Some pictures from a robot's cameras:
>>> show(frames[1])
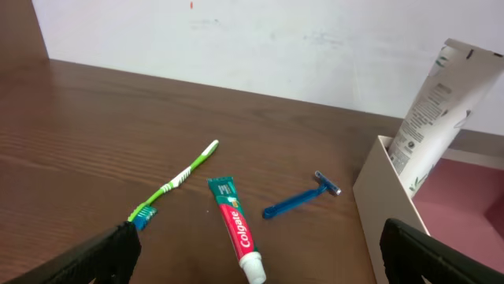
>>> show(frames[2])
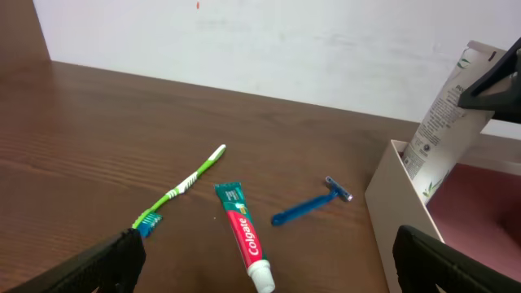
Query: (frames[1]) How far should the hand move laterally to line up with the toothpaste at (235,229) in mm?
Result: left by 19 millimetres
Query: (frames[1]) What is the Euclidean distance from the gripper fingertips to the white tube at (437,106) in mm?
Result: 249 millimetres
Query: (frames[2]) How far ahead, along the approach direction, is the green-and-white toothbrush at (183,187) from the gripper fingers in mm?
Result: 197 millimetres
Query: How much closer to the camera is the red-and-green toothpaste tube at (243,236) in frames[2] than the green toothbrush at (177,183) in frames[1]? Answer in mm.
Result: 59 millimetres
